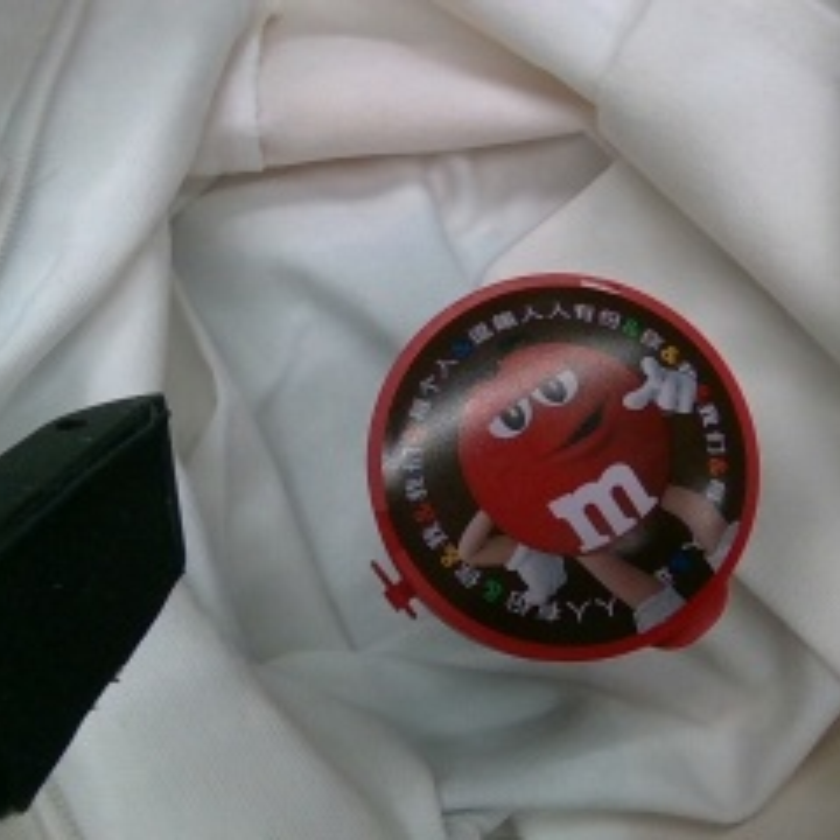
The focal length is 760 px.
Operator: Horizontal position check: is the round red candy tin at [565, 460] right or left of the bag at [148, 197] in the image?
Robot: right
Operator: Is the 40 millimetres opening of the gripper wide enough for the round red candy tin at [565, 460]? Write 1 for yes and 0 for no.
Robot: 0
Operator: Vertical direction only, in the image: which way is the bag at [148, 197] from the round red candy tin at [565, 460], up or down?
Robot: up
